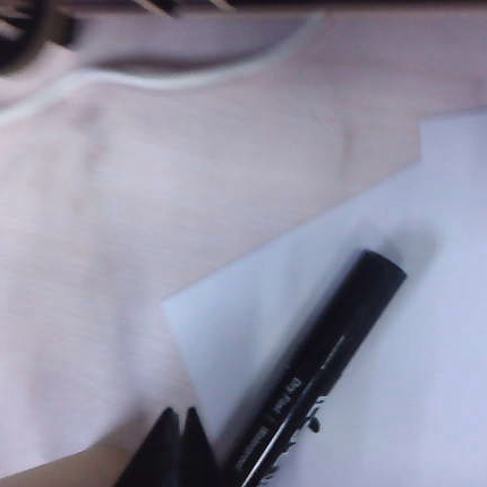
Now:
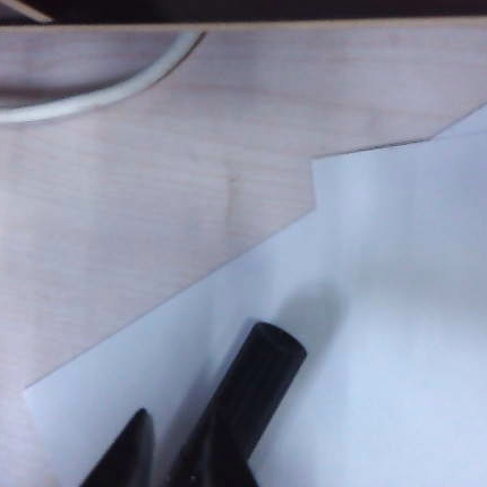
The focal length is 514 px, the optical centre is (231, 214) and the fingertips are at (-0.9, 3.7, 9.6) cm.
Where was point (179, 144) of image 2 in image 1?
[302, 108]
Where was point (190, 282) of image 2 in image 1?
[307, 219]
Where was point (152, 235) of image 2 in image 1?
[275, 180]
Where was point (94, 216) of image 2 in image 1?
[226, 165]
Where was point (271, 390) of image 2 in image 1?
[373, 304]
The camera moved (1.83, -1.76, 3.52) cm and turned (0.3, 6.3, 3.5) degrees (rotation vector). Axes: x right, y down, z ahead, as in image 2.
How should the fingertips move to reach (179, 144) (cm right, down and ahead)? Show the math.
Same point in image 1: (302, 108)
Lens distortion: small
Without the rotation = (302, 108) rotated by (-0.3, -6.3, -3.5) degrees = (239, 109)
Disparity in x = 239 - 179 = 60 px
Pixels from centre = 239 - 231 = 8 px
Depth = (focal length × move right - pixels from centre × move ahead) / disparity = (514 × 1.83 - 8 × 3.52) / 60 = (940.62 - 28.16) / 60 = 912.46 / 60 = 15.2 cm
Right of the camera = (x - centre x) × depth / focal length = (179 - 231) × 15.2 / 514 = -1.5 cm
Down from the camera = (y - centre y) × depth / focal length = (144 - 214) × 15.2 / 514 = -2.1 cm
Offset = (right, down, depth) - fingertips = (-1.5, -2.1, 15.2) - (-0.9, 3.7, 9.6) = (-0.6, -5.8, 5.6) cm
Would the fingertips close on that exact spot? no
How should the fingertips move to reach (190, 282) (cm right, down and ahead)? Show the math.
Same point in image 1: (307, 219)
Lens distortion: small
Without the rotation = (307, 219) rotated by (-0.3, -6.3, -3.5) degrees = (250, 219)
Disparity in y = 219 - 282 = -63 px
Pixels from centre = 219 - 214 = 5 px
Depth = (focal length × move down - pixels from centre × move ahead) / disparity = (514 × (-1.76) - 5 × 3.52) / (-63) = (-904.64 - 17.6) / (-63) = -922.24 / (-63) = 14.6 cm
Right of the camera = (x - centre x) × depth / focal length = (190 - 231) × 14.6 / 514 = -1.2 cm
Down from the camera = (y - centre y) × depth / focal length = (282 - 214) × 14.6 / 514 = 1.9 cm
Offset = (right, down, depth) - fingertips = (-1.2, 1.9, 14.6) - (-0.9, 3.7, 9.6) = (-0.3, -1.8, 5.0) cm
Would the fingertips close on that exact spot? no
